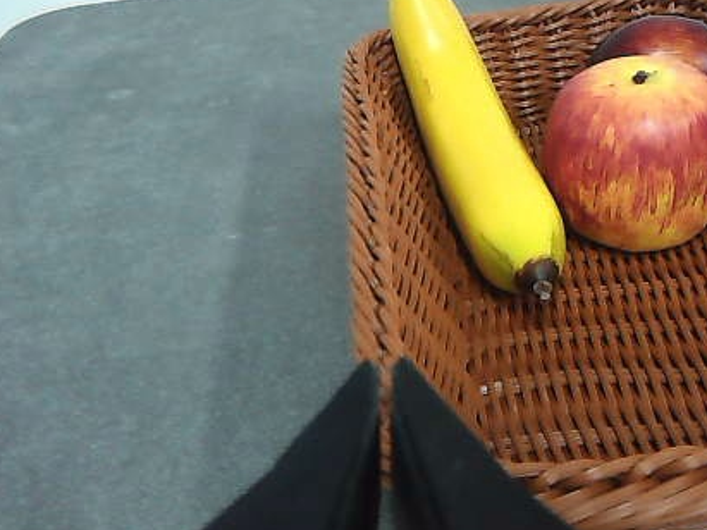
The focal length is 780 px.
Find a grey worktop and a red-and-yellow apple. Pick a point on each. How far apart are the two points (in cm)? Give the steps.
Grey worktop: pixel (98, 229), depth ~ 38.4 cm
Red-and-yellow apple: pixel (637, 152), depth ~ 27.9 cm
Difference across the image ~ 23.3 cm
Depth difference = 38.4 - 27.9 = 10.5 cm
Total distance = sqrt(difference across the image**2 + depth difference**2) = sqrt(23.3**2 + 10.5**2) = 25.6 cm
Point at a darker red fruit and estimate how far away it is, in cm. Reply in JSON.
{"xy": [664, 43], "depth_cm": 33.1}
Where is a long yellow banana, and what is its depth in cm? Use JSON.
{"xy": [468, 128], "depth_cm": 32.0}
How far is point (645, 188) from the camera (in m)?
0.282
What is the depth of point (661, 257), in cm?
30.8
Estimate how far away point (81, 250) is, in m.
0.371
